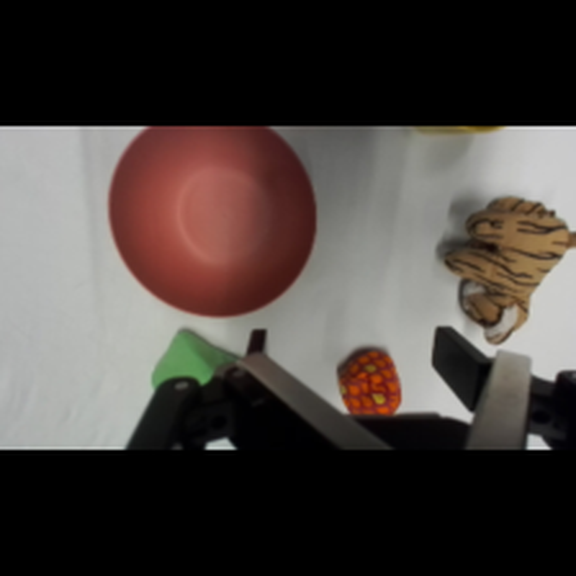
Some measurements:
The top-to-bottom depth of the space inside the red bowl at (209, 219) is 5.4 cm.
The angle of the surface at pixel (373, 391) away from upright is 63 deg.
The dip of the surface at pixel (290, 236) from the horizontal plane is 57 deg.
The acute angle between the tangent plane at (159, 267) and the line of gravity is 28 deg.
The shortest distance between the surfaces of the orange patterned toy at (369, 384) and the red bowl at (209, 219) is 11.7 cm.
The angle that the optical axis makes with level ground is 74 deg.
